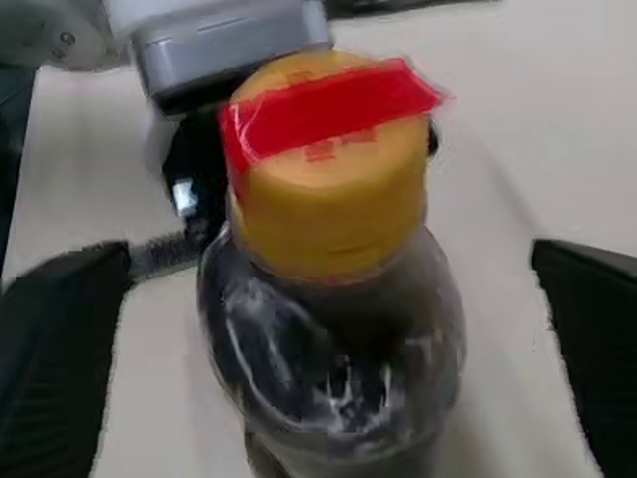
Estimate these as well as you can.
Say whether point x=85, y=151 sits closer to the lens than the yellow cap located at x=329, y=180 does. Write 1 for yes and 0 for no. 0
